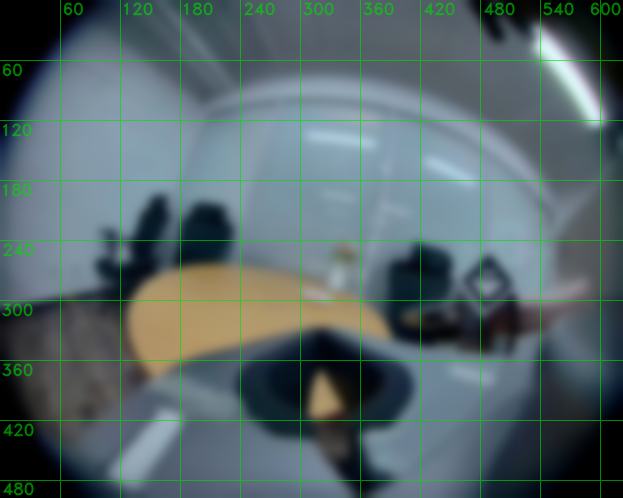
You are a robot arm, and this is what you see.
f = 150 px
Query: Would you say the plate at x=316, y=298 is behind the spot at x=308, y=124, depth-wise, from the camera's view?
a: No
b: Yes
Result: a
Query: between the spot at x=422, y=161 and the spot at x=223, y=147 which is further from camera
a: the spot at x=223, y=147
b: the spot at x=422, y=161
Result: a
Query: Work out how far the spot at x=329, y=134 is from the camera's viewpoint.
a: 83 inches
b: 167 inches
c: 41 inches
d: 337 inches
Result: c
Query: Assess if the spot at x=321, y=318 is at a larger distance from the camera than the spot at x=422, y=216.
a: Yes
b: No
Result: b
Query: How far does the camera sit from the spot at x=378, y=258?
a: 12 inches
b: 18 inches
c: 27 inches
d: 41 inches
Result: d
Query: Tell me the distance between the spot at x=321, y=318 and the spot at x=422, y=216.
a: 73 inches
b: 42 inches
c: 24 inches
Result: b
